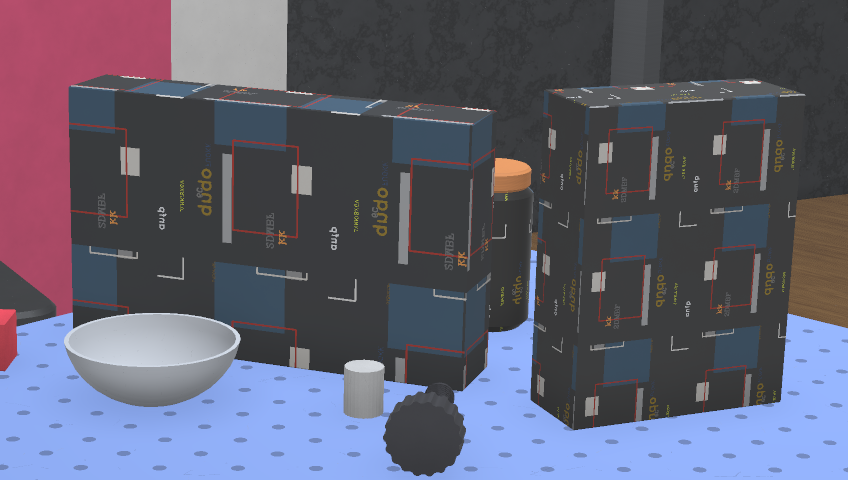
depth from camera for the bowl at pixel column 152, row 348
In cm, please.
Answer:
132 cm
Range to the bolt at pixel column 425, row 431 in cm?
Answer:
114 cm
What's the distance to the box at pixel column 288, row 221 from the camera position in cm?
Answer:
131 cm
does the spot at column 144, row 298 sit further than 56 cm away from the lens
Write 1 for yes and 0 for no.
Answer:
1
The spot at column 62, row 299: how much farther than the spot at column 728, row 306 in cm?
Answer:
197 cm
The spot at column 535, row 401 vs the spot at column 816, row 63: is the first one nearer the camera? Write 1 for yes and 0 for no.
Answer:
1
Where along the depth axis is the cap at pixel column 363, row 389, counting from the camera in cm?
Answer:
124 cm
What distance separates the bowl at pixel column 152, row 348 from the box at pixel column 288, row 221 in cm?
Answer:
13 cm
